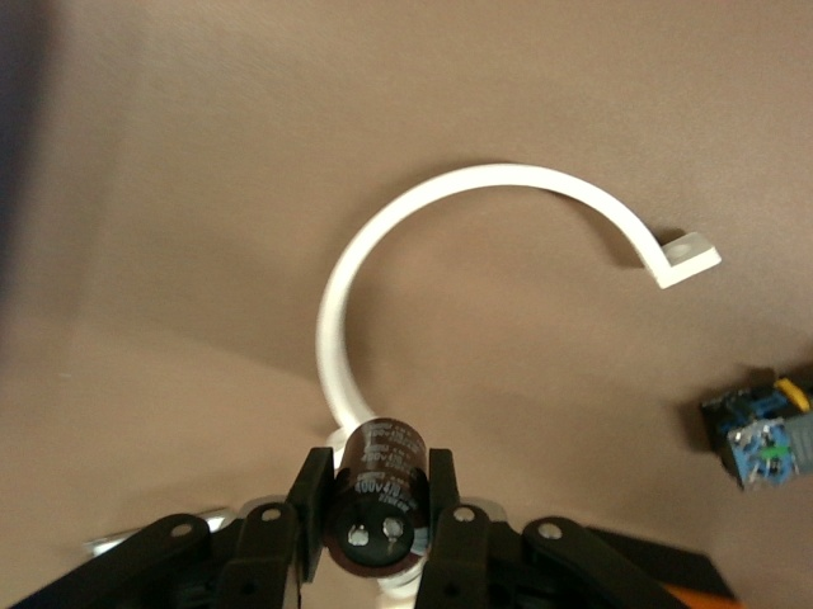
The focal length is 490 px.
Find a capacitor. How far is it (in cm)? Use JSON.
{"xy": [381, 487], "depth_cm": 13.4}
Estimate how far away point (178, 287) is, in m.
0.239
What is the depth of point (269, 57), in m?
0.203
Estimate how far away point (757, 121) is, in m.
0.199
